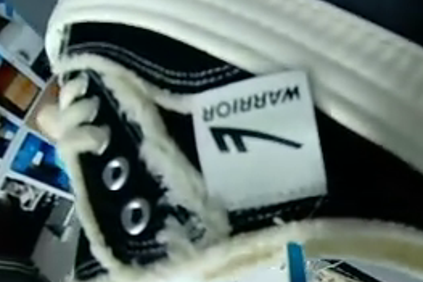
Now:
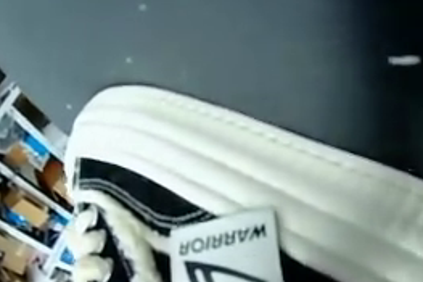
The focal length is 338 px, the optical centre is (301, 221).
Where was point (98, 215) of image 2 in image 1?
[90, 81]
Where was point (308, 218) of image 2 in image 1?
[346, 81]
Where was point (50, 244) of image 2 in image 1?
[1, 153]
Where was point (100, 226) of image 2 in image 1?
[92, 93]
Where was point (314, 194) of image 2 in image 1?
[351, 60]
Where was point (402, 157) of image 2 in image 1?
out of view
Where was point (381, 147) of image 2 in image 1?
out of view
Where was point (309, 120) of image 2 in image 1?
out of view
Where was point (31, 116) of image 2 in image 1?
out of view
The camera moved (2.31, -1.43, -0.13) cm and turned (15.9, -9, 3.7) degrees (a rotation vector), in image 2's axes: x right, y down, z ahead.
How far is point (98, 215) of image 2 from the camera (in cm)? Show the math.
Match in image 1: (90, 81)
Lens distortion: too large to triangulate
Depth ≈ 13.5 cm
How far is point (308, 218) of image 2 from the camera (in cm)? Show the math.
Match in image 1: (346, 81)
Lens distortion: too large to triangulate
Depth ≈ 9.4 cm
